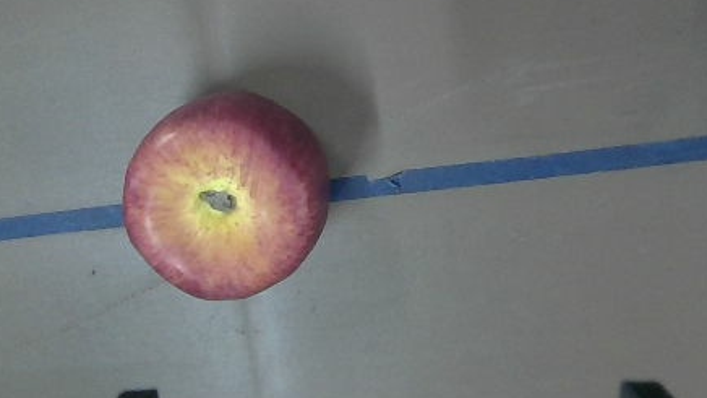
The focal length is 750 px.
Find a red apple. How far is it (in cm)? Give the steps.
Pixel: (226, 181)
Edges: (154, 268), (300, 122)
Span in pixels = √((300 − 154)² + (268 − 122)²) = 206 px
Real span ≈ 7.3 cm
Distance from the camera = focal length × real span / span in pixels = 750 × 7.3 / 206 = 26.6 cm
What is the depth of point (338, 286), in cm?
32.3
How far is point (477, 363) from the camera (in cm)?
32.5
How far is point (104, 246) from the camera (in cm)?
32.7
